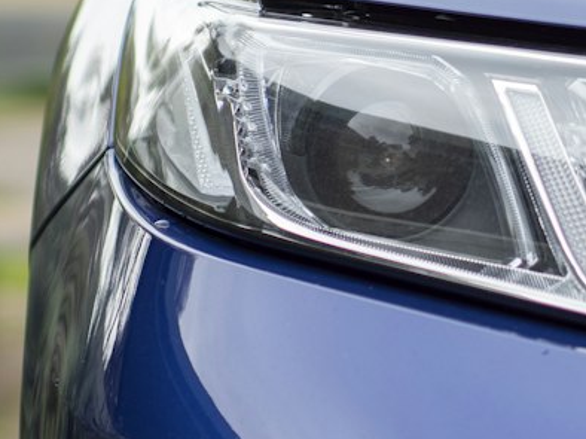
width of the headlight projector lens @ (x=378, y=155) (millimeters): 104
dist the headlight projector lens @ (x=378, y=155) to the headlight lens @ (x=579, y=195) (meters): 0.111
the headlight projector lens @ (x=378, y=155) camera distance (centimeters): 158.2
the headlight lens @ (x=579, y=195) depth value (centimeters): 154.9
